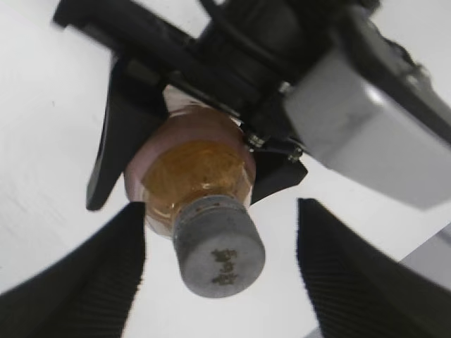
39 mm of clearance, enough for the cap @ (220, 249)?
yes

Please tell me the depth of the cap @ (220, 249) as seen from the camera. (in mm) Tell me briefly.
About 106 mm.

